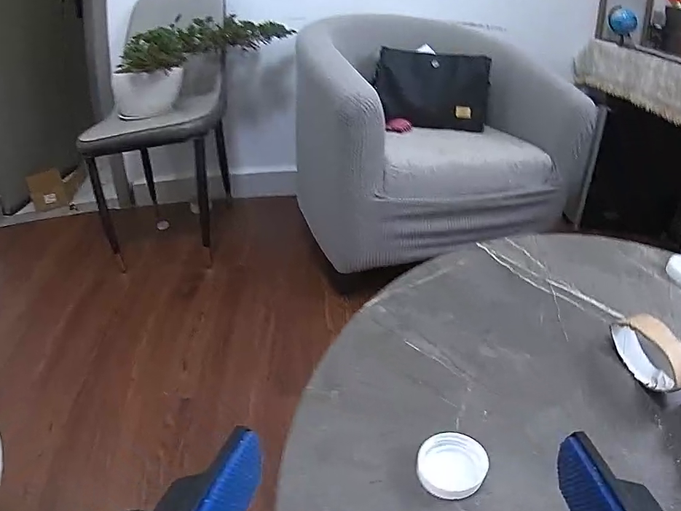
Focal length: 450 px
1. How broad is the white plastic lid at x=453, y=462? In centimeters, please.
About 3.2 centimeters.
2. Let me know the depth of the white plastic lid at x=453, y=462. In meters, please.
About 0.189 meters.
